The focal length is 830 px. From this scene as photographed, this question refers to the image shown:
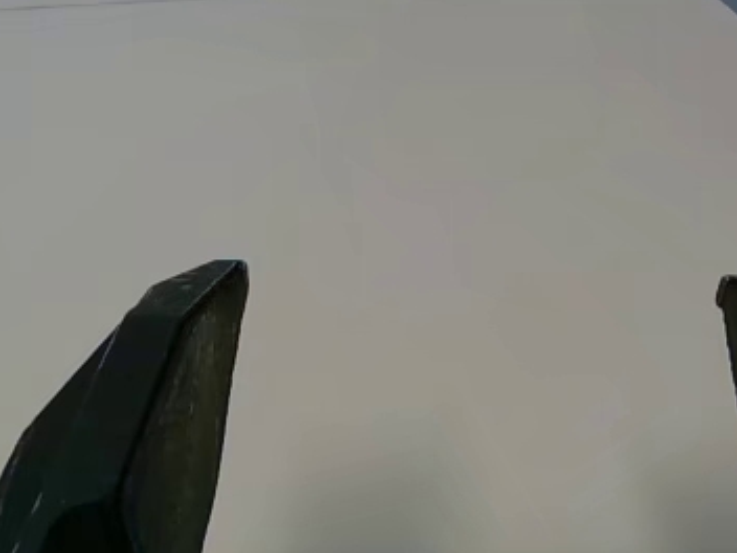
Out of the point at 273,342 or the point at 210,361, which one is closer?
the point at 210,361

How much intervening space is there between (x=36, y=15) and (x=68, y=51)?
0.134 ft

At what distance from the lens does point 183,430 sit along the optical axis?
9.8 centimetres

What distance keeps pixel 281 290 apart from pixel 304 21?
0.181 metres

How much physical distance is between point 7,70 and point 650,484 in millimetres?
294

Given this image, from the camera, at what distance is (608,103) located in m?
0.331

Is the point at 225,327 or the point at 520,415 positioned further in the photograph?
the point at 520,415

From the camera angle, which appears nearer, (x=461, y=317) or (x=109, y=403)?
(x=109, y=403)

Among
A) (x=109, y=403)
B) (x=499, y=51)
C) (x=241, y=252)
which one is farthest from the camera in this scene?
(x=499, y=51)

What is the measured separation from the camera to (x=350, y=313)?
9.44 inches

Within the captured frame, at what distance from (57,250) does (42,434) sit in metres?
0.182

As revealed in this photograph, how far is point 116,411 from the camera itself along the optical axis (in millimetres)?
88

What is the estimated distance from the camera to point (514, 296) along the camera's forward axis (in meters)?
0.245

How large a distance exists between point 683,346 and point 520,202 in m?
0.077

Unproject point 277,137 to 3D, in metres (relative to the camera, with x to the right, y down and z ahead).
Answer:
(-0.034, -0.052, 0.307)

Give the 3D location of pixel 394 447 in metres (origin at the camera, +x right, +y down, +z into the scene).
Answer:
(0.007, 0.042, 0.205)

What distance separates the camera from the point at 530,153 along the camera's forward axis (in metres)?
0.302

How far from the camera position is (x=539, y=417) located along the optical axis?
21.2 cm

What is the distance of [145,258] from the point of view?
0.838 feet

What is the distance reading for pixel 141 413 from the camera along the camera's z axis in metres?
0.088

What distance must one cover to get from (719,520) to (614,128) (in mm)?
173

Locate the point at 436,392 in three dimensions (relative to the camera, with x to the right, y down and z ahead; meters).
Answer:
(0.018, 0.030, 0.218)

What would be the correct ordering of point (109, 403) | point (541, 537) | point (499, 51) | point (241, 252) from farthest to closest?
point (499, 51)
point (241, 252)
point (541, 537)
point (109, 403)
